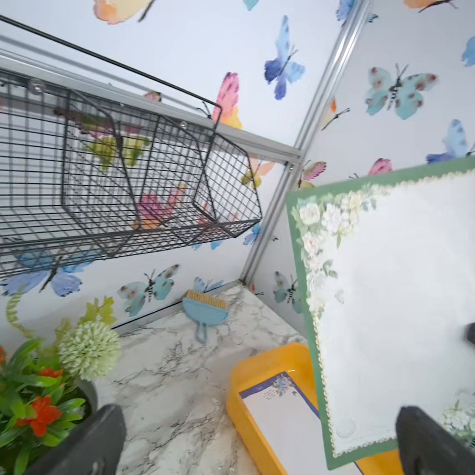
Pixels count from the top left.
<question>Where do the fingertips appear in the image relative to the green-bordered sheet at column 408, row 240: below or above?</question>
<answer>below</answer>
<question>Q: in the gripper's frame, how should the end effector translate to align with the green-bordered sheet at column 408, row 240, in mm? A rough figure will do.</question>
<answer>right by 110, then up by 6</answer>
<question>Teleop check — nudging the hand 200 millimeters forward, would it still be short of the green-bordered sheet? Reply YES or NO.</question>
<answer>NO</answer>
